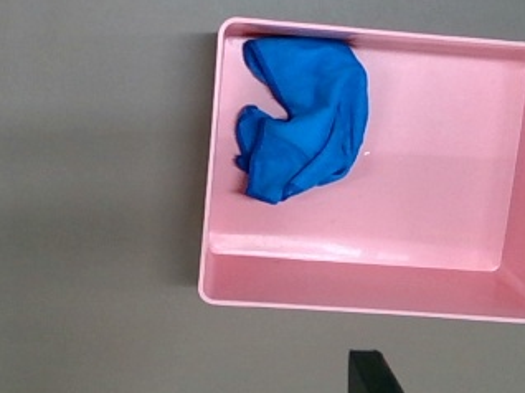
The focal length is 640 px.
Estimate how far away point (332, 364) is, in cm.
66.3
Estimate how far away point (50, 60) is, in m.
0.61
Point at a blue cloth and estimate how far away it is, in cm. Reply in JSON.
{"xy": [302, 152], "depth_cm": 58.0}
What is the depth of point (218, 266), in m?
0.61
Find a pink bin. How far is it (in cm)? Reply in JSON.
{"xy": [453, 218], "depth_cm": 64.0}
